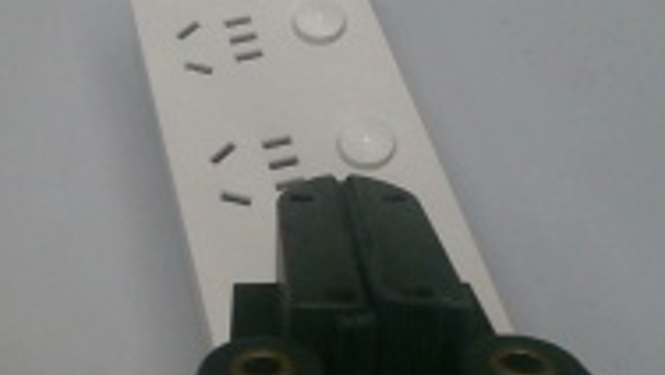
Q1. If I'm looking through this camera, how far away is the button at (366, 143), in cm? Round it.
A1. roughly 20 centimeters

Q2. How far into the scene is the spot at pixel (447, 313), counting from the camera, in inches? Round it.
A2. roughly 3 inches

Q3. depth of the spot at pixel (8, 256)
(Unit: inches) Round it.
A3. roughly 8 inches

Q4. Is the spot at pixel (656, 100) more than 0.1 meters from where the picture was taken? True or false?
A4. true

